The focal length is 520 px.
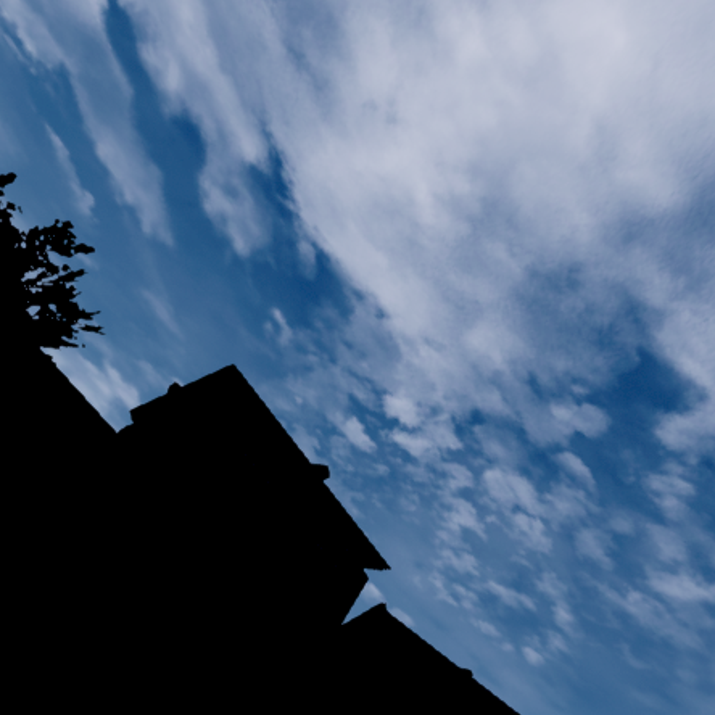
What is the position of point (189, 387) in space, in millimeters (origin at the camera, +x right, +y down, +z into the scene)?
(-7648, 1524, 22566)

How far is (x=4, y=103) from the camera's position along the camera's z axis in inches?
2981

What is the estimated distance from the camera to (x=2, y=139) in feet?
249

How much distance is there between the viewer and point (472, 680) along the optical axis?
23.8m

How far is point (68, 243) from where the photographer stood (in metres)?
10.3

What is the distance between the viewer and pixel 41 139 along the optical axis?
7884cm

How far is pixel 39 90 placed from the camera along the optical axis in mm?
78055

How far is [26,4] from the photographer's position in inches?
2994

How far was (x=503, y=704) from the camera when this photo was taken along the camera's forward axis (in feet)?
77.4

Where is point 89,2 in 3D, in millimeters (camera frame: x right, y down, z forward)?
(-40729, -52492, 80043)

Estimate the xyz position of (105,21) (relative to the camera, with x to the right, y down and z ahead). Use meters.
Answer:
(-39.05, -50.55, 81.51)

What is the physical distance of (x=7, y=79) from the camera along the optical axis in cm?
7564
